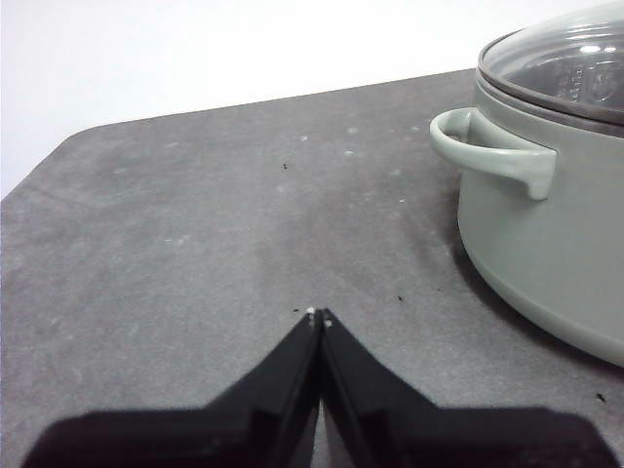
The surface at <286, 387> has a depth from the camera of 8.6 centimetres.
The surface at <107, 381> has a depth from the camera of 28.1 centimetres.
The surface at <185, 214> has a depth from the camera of 44.9 centimetres.
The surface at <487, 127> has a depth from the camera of 23.6 centimetres.
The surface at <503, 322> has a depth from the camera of 28.0 centimetres.
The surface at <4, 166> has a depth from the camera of 74.7 centimetres.
